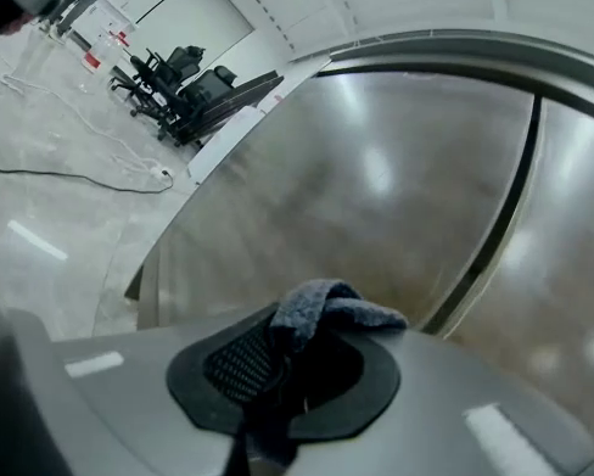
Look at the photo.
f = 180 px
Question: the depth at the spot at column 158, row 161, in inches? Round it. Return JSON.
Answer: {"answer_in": 40}

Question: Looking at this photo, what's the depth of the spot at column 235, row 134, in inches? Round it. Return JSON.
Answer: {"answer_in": 51}

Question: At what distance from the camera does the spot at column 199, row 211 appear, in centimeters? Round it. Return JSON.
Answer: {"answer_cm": 26}

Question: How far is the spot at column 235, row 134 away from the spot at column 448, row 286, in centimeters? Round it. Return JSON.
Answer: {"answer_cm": 161}

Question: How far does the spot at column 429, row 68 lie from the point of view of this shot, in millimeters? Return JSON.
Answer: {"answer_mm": 132}

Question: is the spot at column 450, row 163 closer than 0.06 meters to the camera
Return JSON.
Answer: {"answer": false}

